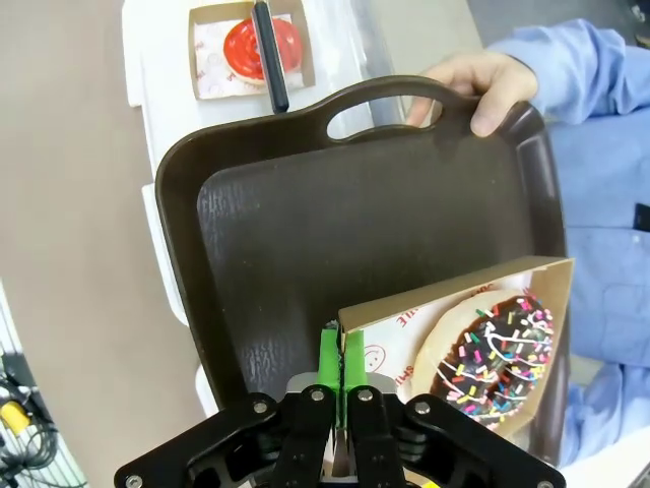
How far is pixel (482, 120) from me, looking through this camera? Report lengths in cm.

22.5

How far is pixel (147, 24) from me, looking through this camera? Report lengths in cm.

35.9

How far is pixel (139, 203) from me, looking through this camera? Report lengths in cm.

39.8

